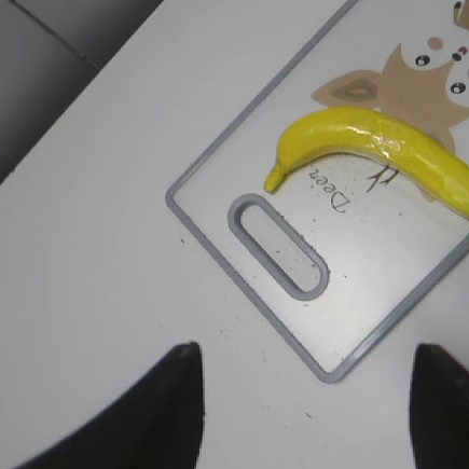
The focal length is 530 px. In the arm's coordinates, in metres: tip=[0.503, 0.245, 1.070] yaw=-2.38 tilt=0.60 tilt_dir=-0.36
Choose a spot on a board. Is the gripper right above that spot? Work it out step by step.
Board: pixel (304, 325)
Spot straight below the gripper: (409, 346)
Offset right in the picture ≈ -0.080 m
Offset up in the picture ≈ 0.015 m
Picture right, in the arm's axes = (cos(yaw), sin(yaw)) = (cos(-2.38), sin(-2.38)) = (-0.724, -0.690)
Picture up, in the arm's axes = (-sin(yaw), cos(yaw)) = (0.690, -0.724)
Move = offset right * picture right + offset up * picture up = -0.080 * (-0.724, -0.690) + 0.015 * (0.690, -0.724) = (0.068, 0.044) m
Target = tip + move = (0.503, 0.245) + (0.068, 0.044) = (0.571, 0.289) m
Distance to move = sqrt(0.068^2 + 0.044^2) = 0.081 m
Lined up (within 0.02 m)? 0.081 >= 0.02, so no
